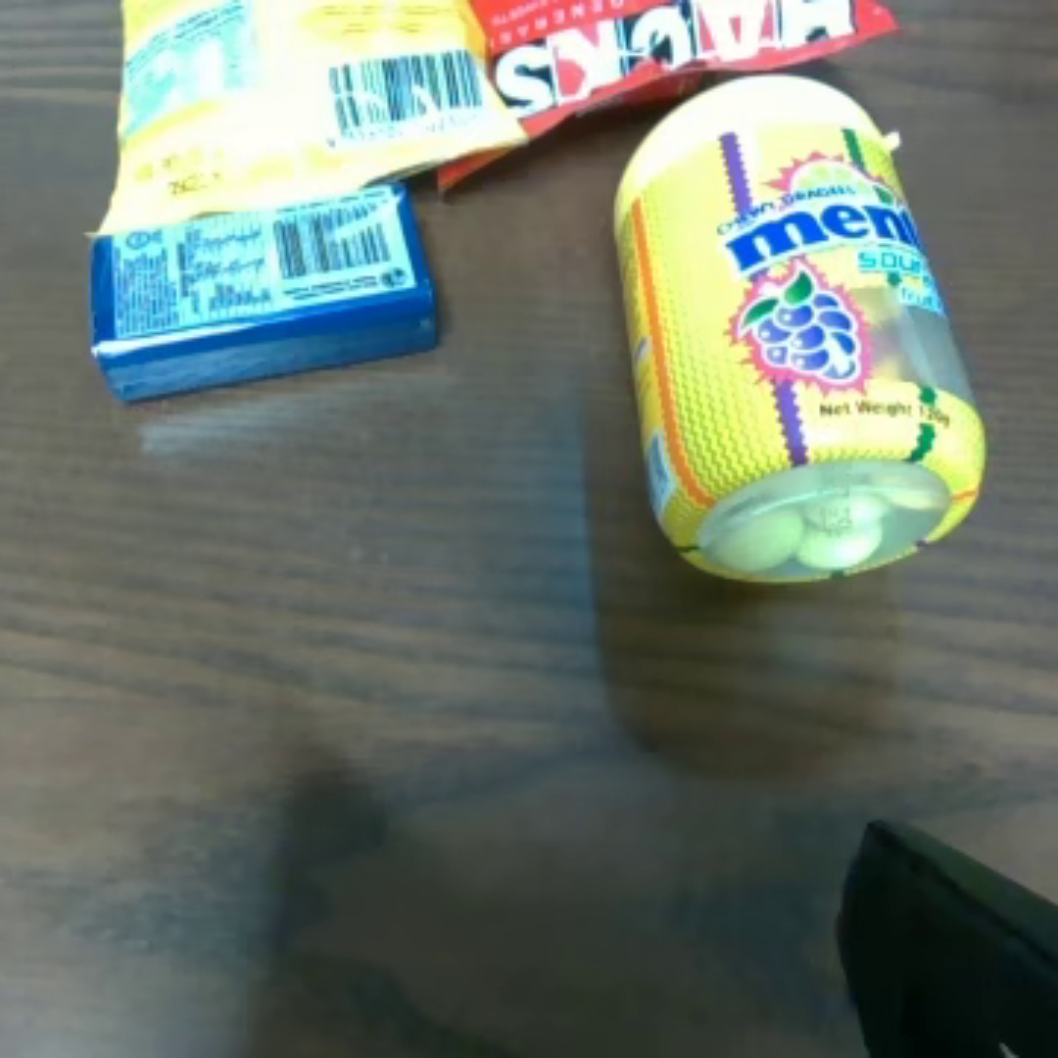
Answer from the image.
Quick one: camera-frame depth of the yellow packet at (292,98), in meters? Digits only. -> 0.235
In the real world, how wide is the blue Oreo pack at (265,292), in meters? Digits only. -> 0.039
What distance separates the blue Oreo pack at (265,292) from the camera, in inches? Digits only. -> 8.4
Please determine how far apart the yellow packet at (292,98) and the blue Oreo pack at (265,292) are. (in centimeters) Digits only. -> 5.7
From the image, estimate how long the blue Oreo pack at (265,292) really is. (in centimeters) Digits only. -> 7.5
